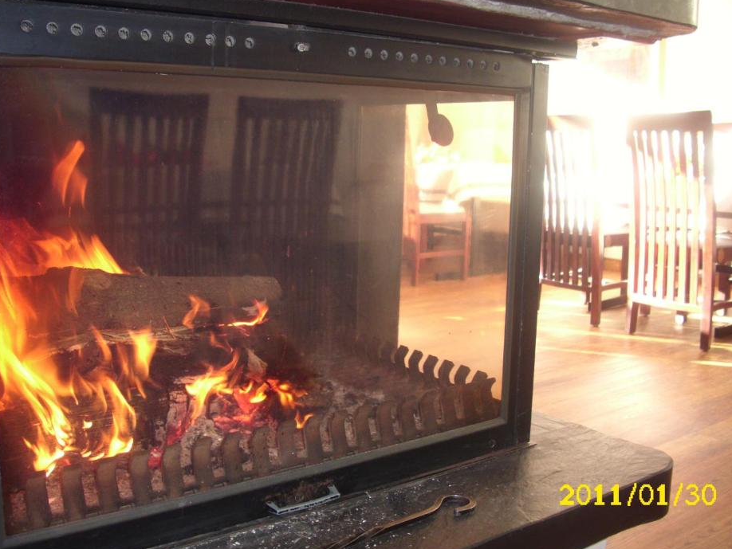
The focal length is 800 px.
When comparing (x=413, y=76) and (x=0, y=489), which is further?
(x=413, y=76)

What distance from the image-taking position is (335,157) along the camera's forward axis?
4.06 ft

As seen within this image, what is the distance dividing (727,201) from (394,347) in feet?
8.86

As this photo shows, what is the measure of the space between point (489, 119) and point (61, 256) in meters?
0.68

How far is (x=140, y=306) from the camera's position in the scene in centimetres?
112

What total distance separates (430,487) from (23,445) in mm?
582

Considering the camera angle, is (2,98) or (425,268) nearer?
(2,98)

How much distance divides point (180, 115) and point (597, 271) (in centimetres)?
258

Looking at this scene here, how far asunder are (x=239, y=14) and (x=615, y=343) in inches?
97.2

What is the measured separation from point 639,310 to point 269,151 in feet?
8.92

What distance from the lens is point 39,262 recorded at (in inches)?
40.4

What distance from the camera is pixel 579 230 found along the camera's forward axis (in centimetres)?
341

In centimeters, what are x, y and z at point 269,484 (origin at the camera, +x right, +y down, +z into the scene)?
(-13, 29, 110)

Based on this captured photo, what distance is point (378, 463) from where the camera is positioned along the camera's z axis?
120 cm

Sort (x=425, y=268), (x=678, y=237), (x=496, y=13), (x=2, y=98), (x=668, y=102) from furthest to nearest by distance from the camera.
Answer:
(x=668, y=102)
(x=678, y=237)
(x=425, y=268)
(x=496, y=13)
(x=2, y=98)

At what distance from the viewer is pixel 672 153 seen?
300cm

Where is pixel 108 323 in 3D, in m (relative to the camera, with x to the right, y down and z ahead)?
(-0.35, 0.07, 1.09)

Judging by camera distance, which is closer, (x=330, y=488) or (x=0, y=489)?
(x=0, y=489)

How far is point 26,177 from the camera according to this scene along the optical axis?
0.97 meters

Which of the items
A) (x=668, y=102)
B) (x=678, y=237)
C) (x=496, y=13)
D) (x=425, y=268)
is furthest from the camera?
(x=668, y=102)

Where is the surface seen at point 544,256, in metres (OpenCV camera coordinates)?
(0.80, -0.08, 3.59)

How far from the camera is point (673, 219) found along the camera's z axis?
3086mm

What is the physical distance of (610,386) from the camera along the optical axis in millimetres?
2519
